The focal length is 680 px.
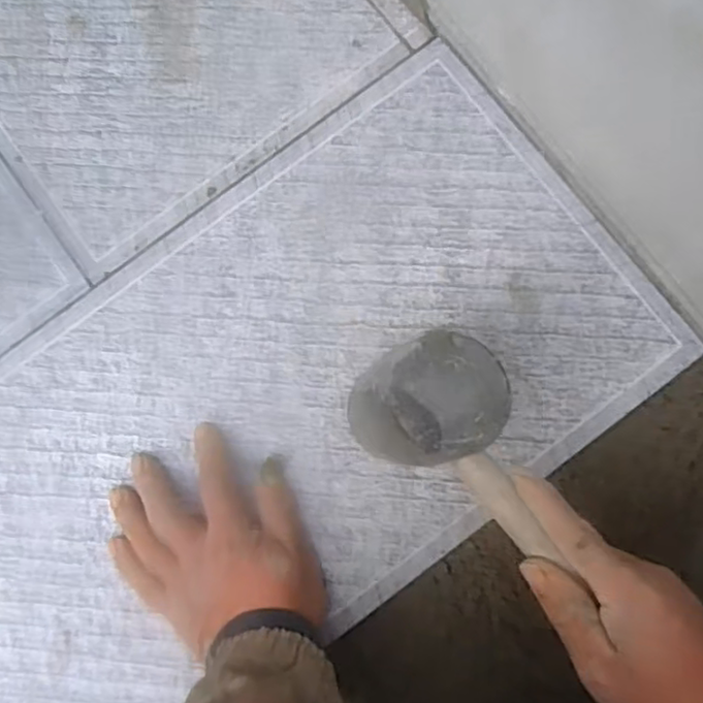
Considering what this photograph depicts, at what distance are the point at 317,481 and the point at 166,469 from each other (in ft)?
0.354

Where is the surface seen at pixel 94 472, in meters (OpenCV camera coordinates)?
(-0.188, 0.087, 0.494)

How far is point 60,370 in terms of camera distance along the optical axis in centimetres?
49.6

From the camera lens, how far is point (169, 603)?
475mm

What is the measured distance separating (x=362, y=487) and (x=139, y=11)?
0.403 m

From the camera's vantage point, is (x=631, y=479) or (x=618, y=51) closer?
(x=618, y=51)

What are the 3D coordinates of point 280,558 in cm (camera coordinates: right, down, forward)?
(-4.8, 13.3, 45.5)

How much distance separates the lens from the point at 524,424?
502mm

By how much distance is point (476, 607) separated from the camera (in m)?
0.490

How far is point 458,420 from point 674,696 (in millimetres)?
170

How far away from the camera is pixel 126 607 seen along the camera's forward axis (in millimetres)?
491

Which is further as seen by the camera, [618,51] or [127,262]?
[127,262]

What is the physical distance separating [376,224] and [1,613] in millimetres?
390

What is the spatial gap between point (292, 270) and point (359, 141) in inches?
4.37

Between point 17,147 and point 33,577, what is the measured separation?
32.3cm

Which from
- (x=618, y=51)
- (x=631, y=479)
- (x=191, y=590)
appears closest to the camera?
(x=618, y=51)

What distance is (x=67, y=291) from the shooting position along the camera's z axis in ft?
1.622

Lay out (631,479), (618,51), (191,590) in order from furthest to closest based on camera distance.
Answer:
(631,479) > (191,590) > (618,51)

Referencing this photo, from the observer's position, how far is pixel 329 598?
0.489 meters

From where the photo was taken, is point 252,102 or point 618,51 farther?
point 252,102

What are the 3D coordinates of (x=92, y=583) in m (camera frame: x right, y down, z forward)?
(-0.185, 0.164, 0.490)

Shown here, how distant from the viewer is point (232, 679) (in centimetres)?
38.0

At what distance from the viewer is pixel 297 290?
0.501 metres
